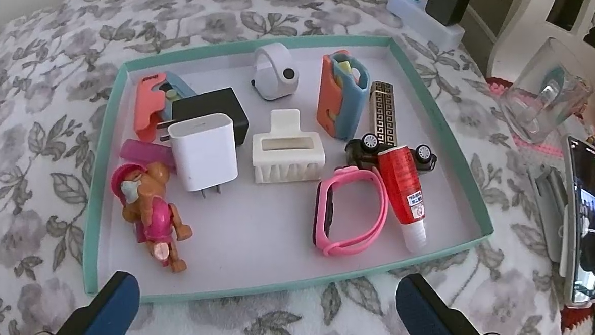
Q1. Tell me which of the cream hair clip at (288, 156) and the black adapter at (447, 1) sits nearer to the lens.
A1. Going with the cream hair clip.

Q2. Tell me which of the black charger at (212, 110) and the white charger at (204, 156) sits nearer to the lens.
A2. Going with the white charger.

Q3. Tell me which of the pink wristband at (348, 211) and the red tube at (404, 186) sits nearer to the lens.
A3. Going with the red tube.

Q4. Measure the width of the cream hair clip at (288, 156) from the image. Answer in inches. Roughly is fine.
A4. I'd estimate 2 inches.

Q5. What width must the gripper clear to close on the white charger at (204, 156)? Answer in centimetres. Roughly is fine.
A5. It measures about 4 centimetres.

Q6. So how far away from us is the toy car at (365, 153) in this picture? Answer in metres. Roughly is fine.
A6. I'd say 0.22 metres.

